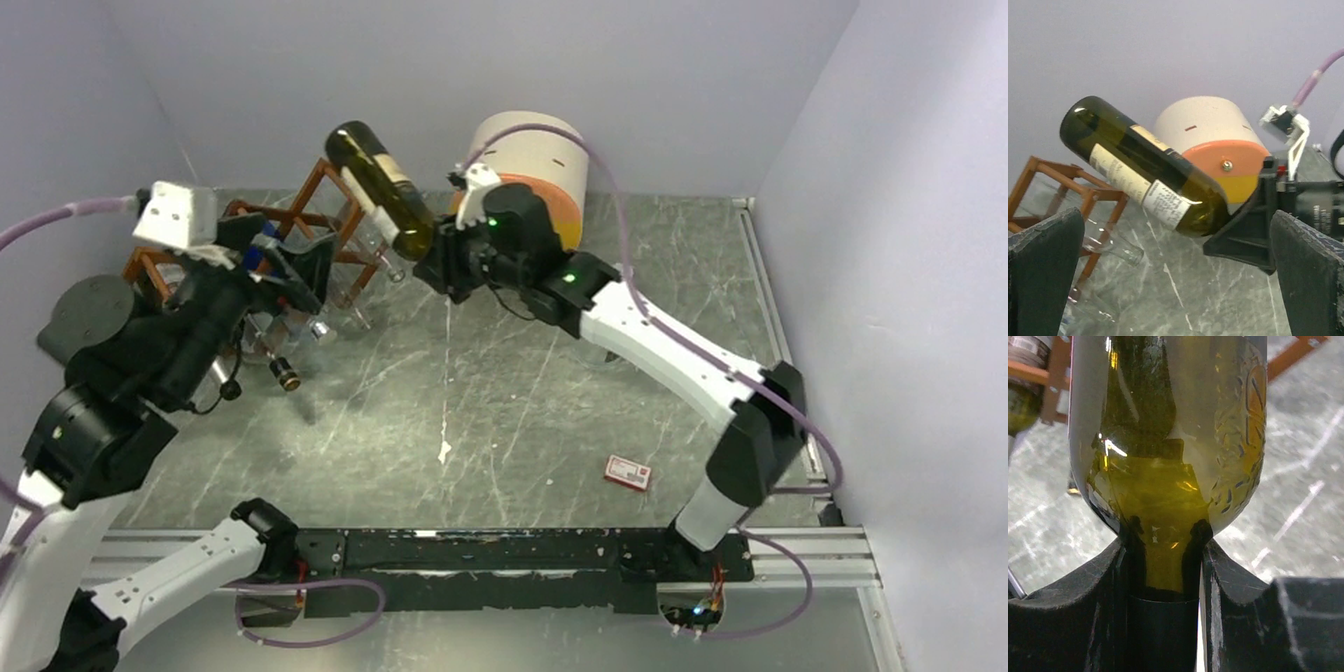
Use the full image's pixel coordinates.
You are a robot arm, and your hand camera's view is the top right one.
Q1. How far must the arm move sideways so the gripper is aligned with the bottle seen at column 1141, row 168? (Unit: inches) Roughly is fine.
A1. Left by 2 in

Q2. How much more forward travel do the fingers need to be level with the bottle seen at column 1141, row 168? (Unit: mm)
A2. 149 mm

